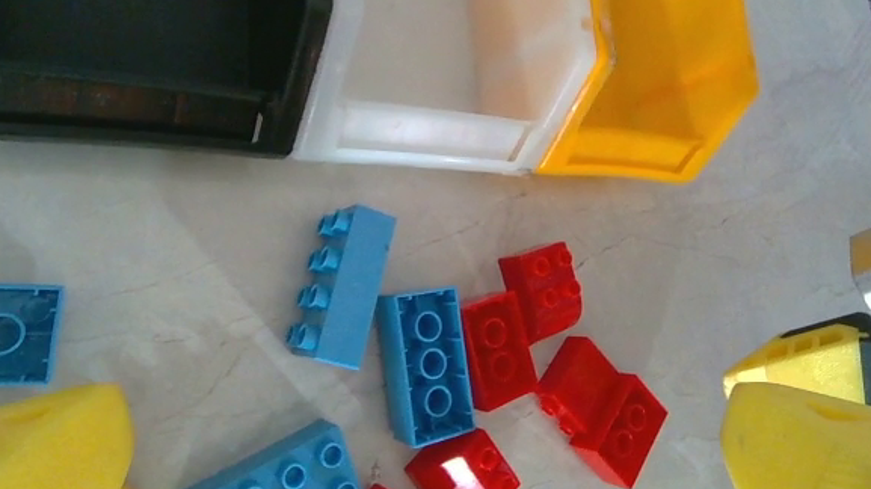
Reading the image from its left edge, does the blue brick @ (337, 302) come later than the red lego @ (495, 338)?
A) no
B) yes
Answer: A
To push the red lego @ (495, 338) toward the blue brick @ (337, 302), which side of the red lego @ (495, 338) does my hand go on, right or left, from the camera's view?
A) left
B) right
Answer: B
